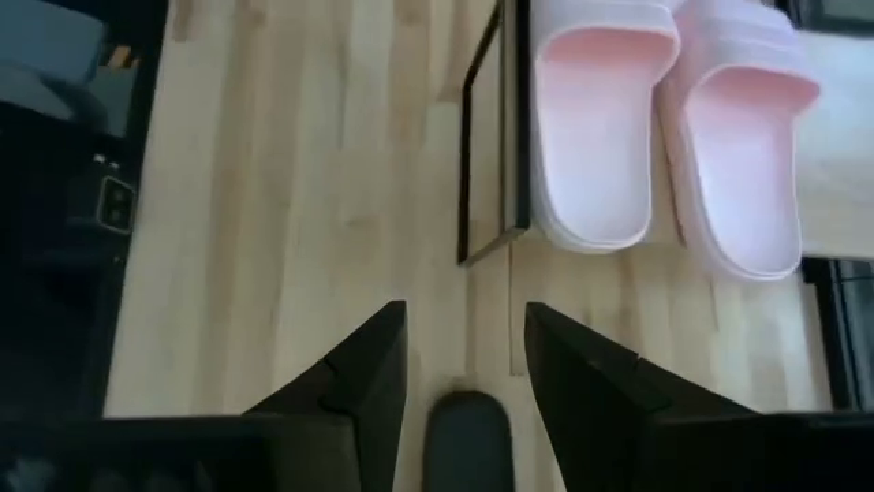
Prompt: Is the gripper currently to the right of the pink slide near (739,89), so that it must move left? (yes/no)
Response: no

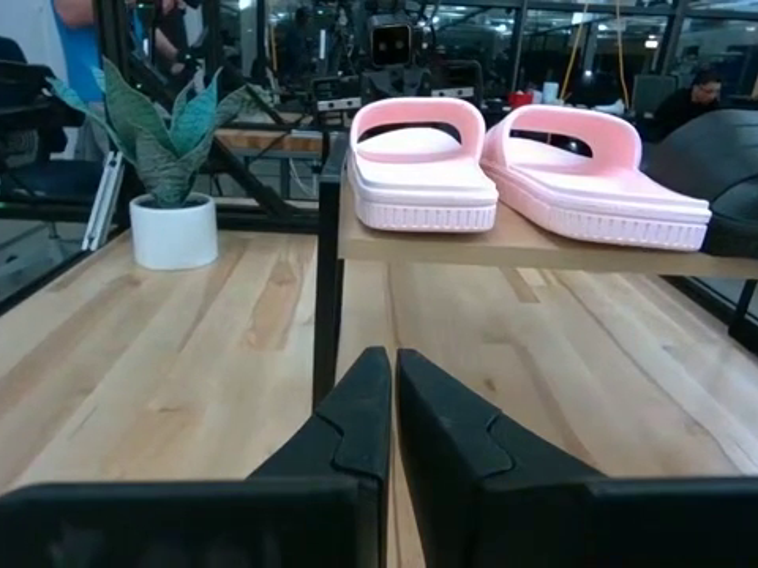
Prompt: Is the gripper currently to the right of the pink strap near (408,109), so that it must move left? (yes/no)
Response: no

